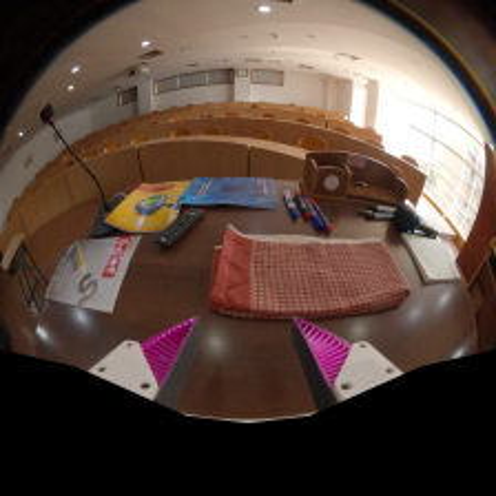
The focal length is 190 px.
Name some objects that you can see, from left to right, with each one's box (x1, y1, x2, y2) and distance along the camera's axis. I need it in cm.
black microphone: [40, 104, 122, 237]; 41.6 cm
yellow magazine: [106, 182, 190, 232]; 50.4 cm
black remote control: [155, 208, 204, 248]; 44.2 cm
blue booklet: [177, 177, 279, 208]; 56.3 cm
red checkered cloth: [208, 226, 410, 319]; 32.3 cm
wooden chair: [250, 128, 272, 140]; 222.9 cm
wooden chair: [297, 135, 328, 151]; 219.4 cm
wooden desk organizer: [303, 151, 407, 206]; 50.8 cm

